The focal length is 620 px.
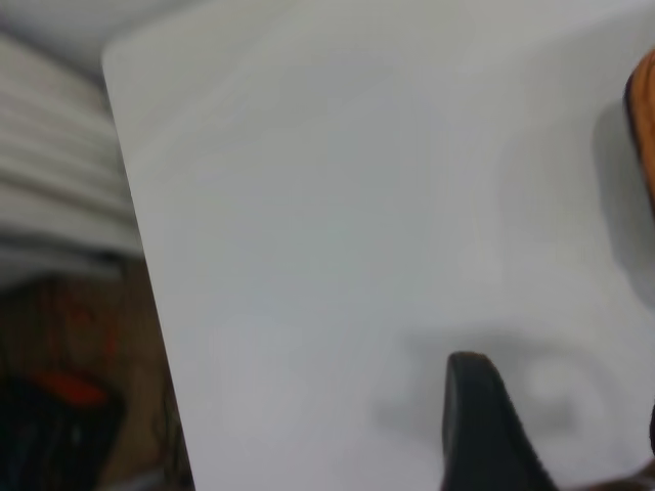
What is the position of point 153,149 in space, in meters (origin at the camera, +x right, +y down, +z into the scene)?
(-0.200, -0.114, 0.696)

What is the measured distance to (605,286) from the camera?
557 millimetres

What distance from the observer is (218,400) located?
0.642 meters

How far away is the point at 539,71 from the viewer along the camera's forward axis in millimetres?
594

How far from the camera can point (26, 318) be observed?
7.009 feet

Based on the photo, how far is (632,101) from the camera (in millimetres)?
465

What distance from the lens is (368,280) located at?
614 mm

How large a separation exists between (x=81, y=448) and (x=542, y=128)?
1729 millimetres

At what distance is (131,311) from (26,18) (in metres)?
1.447

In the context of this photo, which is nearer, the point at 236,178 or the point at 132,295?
the point at 236,178

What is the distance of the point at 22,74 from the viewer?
664mm

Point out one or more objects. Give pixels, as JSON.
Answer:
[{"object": "brown basket", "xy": [645, 114]}]

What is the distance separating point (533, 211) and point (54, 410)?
1.616 meters

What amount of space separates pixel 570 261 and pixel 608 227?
4.4 cm

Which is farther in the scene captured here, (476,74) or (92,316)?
(92,316)

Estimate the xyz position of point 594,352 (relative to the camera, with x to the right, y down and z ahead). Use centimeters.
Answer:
(22.7, 8.7, 55.3)

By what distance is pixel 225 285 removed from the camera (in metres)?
0.654

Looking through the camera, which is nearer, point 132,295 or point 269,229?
point 269,229
